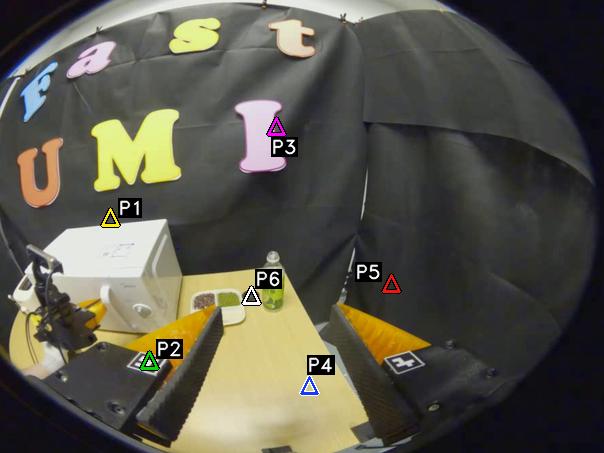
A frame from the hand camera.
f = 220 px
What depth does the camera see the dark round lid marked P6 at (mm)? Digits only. 638
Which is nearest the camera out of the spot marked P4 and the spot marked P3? spot marked P4
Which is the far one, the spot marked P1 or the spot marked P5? spot marked P5
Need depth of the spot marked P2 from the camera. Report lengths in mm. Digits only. 54
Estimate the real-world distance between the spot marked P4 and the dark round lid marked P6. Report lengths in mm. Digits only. 372
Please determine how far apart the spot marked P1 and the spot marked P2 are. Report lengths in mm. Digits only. 858
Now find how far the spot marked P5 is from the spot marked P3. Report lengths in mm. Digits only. 881
